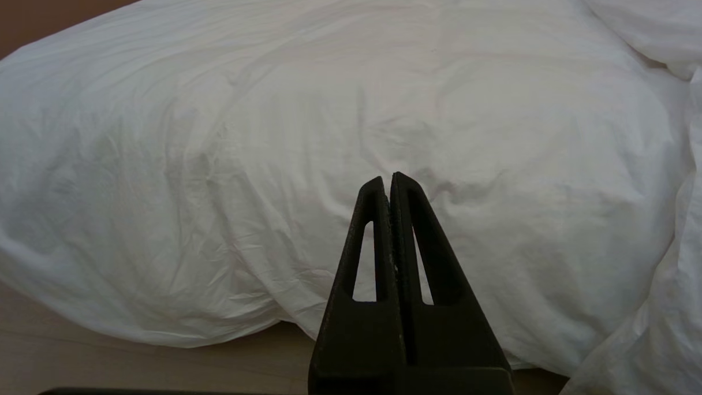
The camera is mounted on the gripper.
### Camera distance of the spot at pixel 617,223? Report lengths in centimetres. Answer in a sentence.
Measured from the camera, the spot at pixel 617,223 is 43.9 centimetres away.

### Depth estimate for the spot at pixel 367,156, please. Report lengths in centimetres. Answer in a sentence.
The spot at pixel 367,156 is at a depth of 49.1 centimetres.

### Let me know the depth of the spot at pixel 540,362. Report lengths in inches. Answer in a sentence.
The spot at pixel 540,362 has a depth from the camera of 20.4 inches.

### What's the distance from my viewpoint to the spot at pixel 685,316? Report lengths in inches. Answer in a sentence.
In this image, the depth of the spot at pixel 685,316 is roughly 16.0 inches.

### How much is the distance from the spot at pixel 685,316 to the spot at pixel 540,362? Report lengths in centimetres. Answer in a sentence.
The direct distance between the spot at pixel 685,316 and the spot at pixel 540,362 works out to 18.1 centimetres.

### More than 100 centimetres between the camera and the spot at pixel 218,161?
No.

